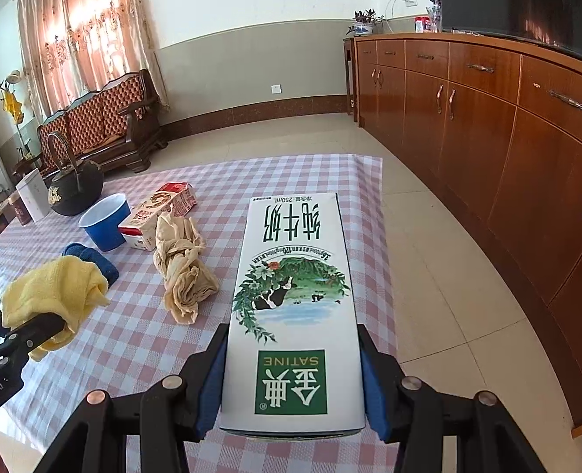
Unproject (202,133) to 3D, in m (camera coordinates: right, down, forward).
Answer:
(-0.872, -1.035, 2.454)

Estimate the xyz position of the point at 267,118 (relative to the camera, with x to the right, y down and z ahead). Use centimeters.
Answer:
(-22.3, -115.7, 246.9)

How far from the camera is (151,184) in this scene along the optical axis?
1.560 feet

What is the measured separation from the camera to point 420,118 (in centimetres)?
111.8

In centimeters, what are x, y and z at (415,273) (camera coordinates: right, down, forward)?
(40.7, 11.4, 81.2)

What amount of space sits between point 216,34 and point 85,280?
2.603 m

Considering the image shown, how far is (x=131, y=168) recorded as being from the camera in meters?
1.869

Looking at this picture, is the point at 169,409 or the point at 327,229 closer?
the point at 169,409

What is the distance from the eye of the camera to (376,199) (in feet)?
1.223

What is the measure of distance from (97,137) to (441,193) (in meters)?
2.900

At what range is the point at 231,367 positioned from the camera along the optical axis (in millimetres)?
90

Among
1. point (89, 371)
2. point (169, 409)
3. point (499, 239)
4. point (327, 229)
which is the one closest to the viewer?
point (169, 409)

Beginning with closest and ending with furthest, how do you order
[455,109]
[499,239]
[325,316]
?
[325,316], [499,239], [455,109]

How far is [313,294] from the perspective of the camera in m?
0.110

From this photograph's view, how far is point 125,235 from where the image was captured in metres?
0.299

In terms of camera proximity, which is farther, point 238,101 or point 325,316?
point 238,101

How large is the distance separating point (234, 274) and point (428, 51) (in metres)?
1.243

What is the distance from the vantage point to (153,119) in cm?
213.9

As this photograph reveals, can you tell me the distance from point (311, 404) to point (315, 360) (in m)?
0.017

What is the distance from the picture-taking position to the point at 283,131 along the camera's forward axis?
6.953 feet

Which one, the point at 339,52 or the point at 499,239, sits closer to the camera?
the point at 499,239

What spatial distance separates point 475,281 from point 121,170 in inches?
100.95

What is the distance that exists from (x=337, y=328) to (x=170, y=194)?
12.78 inches
